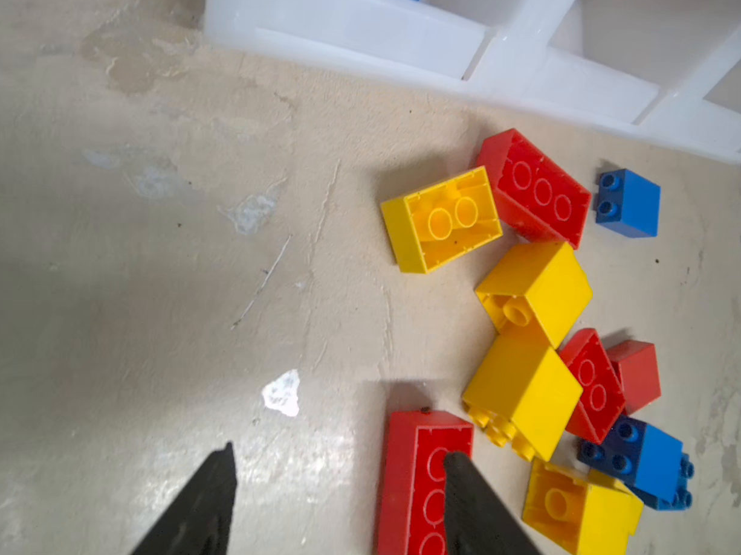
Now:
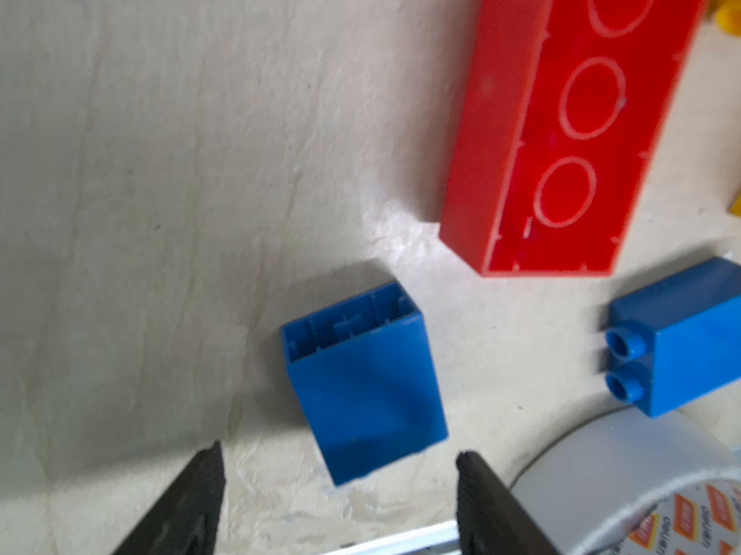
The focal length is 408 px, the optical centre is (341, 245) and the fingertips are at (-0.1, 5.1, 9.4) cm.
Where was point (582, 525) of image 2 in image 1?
out of view
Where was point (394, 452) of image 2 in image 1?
out of view
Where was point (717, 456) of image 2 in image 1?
out of view
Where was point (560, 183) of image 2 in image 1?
[429, 546]
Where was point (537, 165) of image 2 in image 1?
[418, 537]
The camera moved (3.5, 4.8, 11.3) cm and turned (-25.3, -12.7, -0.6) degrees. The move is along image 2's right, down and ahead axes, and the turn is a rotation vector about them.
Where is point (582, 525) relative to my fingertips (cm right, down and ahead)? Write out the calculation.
Same point in image 1: out of view, so can't triangulate
Depth ~ 12.2 cm
Right of the camera ~ 7.3 cm
Down from the camera ~ 7.9 cm
From the fingertips = (right, down, depth) - fingertips = (7.3, 7.9, 12.2) - (-0.1, 5.1, 9.4) = (7.4, 2.8, 2.8) cm
Between the fingers? no
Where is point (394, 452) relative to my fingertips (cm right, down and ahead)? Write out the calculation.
Same point in image 1: out of view, so can't triangulate
Depth ~ 10.1 cm
Right of the camera ~ 1.3 cm
Down from the camera ~ 4.8 cm
From the fingertips = (right, down, depth) - fingertips = (1.3, 4.8, 10.1) - (-0.1, 5.1, 9.4) = (1.4, -0.3, 0.7) cm
Between the fingers? maybe
